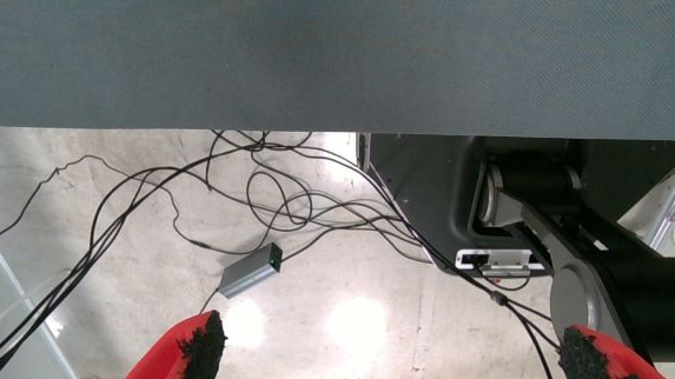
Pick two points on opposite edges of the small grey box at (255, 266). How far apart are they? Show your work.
Actual size ≈ 23.7 cm
Endpoints: (217, 288), (282, 252)
Size in the image = √((282 − 217)² + (288 − 252)²) = 74 px
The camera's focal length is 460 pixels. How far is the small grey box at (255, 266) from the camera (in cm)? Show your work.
Depth = focal length × actual size / size in the image = 460 × 23.7 / 74 = 147.3 cm
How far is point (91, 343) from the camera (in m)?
1.784
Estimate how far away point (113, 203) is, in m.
1.331
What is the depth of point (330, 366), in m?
1.867
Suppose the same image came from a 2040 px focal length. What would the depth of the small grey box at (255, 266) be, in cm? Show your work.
Depth = focal length × actual size / size in the image = 2040 × 23.7 / 74 = 653.4 cm
